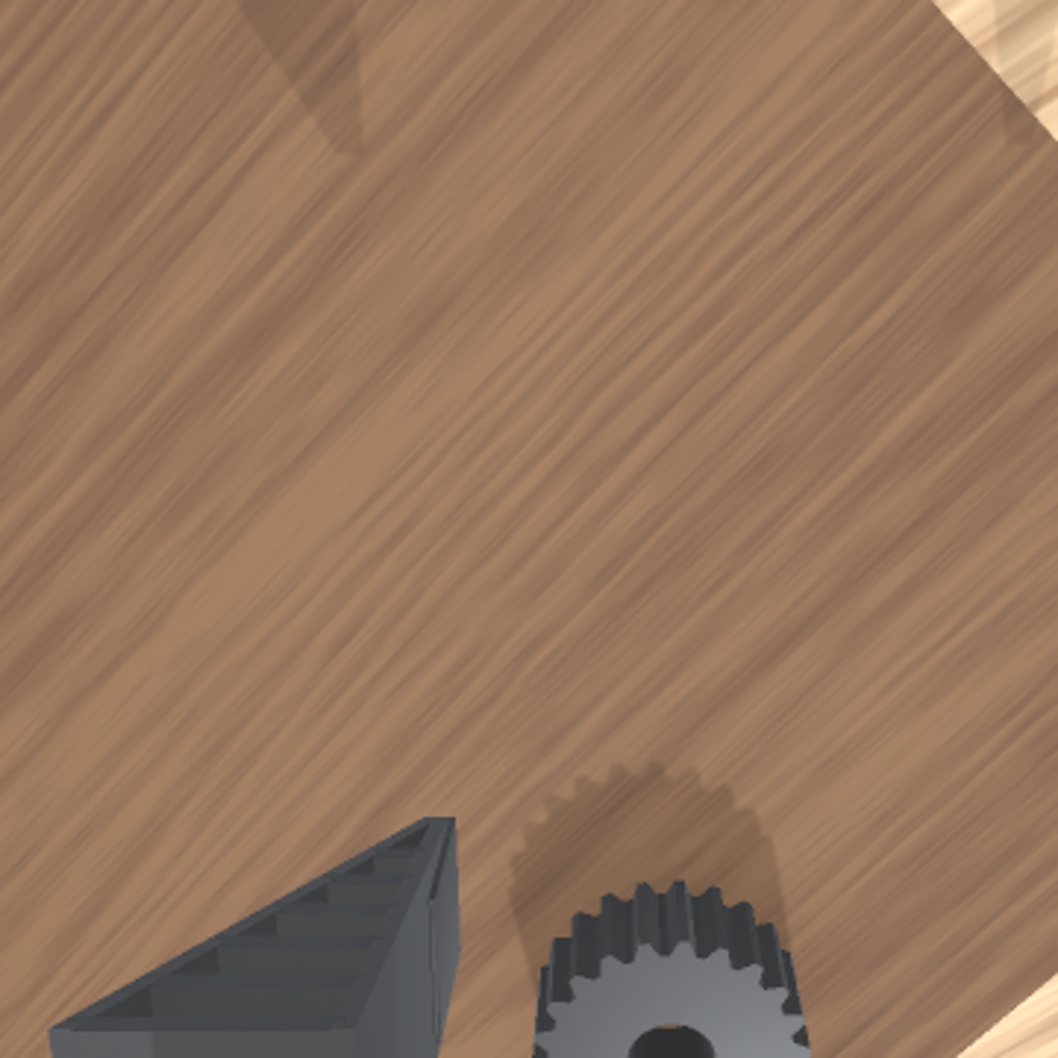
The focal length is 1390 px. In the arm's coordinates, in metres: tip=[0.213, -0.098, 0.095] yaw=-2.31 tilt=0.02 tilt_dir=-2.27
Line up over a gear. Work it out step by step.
Gear: at (668, 983)
Going straight down, the gripper lands at: (775, 659)
Gap right in the picture ≈ -0.015 m
Gap up in the picture ≈ -0.042 m
Picture right, in the arm's axes = (cos(yaw), sin(yaw)) = (cos(-2.31), sin(-2.31)) = (-0.674, -0.739)
Picture up, in the arm's axes = (-sin(yaw), cos(yaw)) = (0.739, -0.674)
Move = gap right × picture right + gap up × picture up = -0.015 × (-0.674, -0.739) + (-0.042) × (0.739, -0.674) = (-0.021, 0.039) m
Goal = tip + move = (0.213, -0.098) + (-0.021, 0.039) = (0.192, -0.059) m
Length of the move = √((-0.021)² + 0.039²) = 0.044 m
Lined up before moving (within 0.02 m)? 0.044 ≥ 0.02, so no
